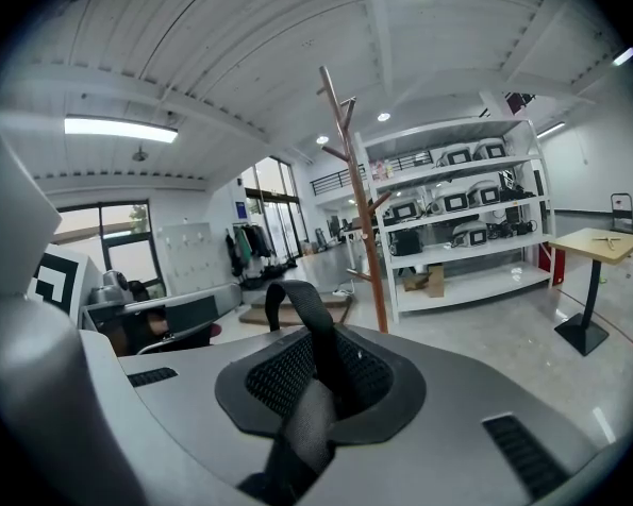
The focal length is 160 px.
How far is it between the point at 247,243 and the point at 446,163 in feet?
11.852

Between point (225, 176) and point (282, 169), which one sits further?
point (282, 169)

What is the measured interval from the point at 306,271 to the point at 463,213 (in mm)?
3194

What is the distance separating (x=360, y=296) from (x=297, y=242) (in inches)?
191.32

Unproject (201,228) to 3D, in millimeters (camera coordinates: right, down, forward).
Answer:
(-2066, -434, 2534)

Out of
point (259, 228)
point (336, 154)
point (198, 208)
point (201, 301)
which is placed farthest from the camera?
point (259, 228)

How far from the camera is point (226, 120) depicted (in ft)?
4.831

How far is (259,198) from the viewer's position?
16.424 ft

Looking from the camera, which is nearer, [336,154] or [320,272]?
[336,154]

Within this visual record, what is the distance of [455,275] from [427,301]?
0.710 meters

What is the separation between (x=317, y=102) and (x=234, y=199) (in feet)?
9.926

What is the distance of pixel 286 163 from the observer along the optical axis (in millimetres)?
6832

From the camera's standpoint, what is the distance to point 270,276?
4.005 metres

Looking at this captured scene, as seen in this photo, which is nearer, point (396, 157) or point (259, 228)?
point (396, 157)

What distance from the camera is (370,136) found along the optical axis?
18.511ft

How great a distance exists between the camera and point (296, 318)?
202.2 centimetres

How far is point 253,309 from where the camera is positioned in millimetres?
2622

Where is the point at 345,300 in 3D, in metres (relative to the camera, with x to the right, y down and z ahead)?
(0.371, 0.617, 2.030)

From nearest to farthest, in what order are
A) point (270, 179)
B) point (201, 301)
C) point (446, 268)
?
point (201, 301) < point (446, 268) < point (270, 179)

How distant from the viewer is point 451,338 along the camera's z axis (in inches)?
40.57

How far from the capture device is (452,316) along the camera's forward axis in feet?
4.171

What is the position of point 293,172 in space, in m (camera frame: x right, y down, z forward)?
(-1.118, -3.776, 7.040)

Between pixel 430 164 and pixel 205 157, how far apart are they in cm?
773.9
